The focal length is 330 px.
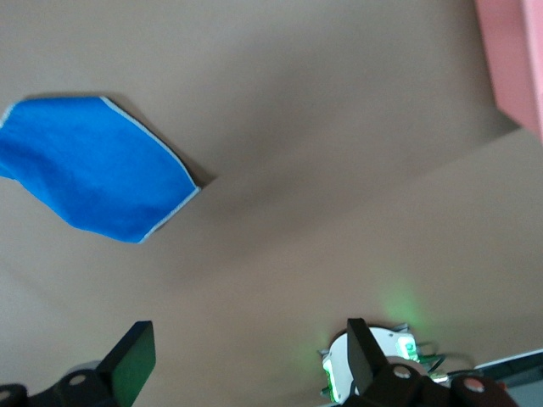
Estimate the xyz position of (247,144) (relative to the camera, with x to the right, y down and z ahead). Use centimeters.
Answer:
(-3.5, -8.0, 43.7)

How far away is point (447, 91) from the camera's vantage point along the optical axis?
393 mm

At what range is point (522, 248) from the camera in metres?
0.52

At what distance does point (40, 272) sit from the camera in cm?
57.8

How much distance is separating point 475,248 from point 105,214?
0.57 meters

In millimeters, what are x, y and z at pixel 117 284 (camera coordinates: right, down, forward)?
(-280, 143, 587)

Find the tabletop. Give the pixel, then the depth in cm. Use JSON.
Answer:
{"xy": [297, 127], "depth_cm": 42.3}

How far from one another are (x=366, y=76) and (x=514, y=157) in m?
0.24

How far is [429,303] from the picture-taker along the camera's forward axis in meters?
0.59

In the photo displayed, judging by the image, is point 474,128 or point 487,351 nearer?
point 474,128

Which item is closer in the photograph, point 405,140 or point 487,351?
point 405,140

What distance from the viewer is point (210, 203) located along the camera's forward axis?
0.49 meters

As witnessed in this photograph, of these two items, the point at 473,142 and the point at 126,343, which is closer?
the point at 126,343

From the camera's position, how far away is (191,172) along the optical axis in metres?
0.46

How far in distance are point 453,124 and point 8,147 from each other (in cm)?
58.8

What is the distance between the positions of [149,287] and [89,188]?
21.0 centimetres

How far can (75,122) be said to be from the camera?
0.42m

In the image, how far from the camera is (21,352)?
2.334 ft
